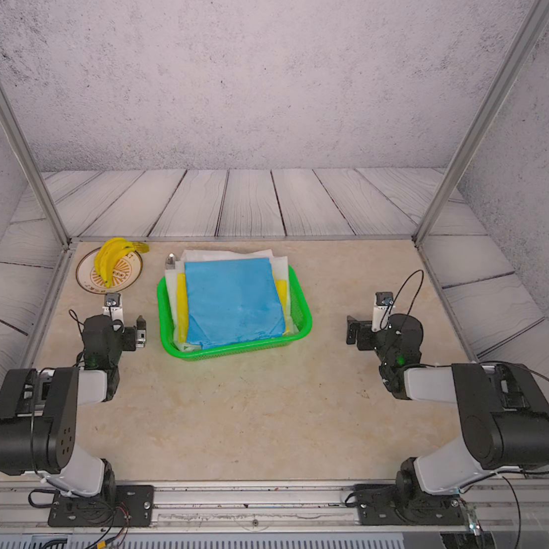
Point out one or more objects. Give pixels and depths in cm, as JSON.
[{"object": "yellow banana bunch", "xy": [111, 249], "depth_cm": 112.4}, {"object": "aluminium front rail", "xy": [326, 513], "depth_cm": 74.2}, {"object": "round patterned plate", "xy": [127, 271], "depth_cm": 114.6}]
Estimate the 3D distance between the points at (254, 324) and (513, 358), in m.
0.617
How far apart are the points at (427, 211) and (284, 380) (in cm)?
71.8
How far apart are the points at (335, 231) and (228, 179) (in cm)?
41.8
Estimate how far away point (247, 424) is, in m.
0.858
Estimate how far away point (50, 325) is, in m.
1.046
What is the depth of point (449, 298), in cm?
112.6
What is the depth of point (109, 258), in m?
1.110
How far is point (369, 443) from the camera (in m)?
0.831
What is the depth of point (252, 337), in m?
0.890
